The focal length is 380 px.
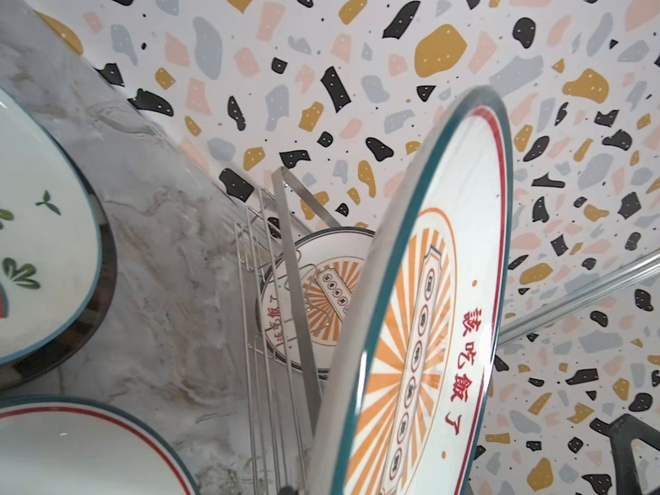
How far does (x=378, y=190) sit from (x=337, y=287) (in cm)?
25.3

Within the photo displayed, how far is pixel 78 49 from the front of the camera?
439 mm

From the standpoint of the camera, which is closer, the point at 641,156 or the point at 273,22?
the point at 273,22

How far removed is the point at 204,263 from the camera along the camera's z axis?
409mm

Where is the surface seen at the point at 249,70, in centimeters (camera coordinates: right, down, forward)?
(-10.2, -20.3, 49.1)

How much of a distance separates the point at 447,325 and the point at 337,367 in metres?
0.125

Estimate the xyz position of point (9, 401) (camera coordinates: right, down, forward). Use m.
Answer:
(-0.169, 0.076, 0.183)

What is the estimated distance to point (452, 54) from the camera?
20.72 inches

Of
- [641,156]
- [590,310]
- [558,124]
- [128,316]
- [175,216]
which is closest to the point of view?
[128,316]

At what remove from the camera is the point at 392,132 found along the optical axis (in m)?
0.579

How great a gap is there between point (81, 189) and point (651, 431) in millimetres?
402

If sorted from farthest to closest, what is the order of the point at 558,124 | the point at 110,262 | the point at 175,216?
the point at 558,124
the point at 175,216
the point at 110,262

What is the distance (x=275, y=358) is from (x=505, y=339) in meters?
0.686

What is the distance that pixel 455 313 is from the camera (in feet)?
0.613

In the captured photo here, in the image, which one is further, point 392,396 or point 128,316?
point 128,316

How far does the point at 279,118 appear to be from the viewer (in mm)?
535

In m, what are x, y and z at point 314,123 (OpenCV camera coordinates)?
(-0.024, -0.158, 0.549)

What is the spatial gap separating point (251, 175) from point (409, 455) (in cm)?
47.9

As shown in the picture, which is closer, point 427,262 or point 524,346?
point 427,262

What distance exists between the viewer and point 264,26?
1.529 ft

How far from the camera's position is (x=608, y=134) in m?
0.642

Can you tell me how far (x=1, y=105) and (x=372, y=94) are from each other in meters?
0.411

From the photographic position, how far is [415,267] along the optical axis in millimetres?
137
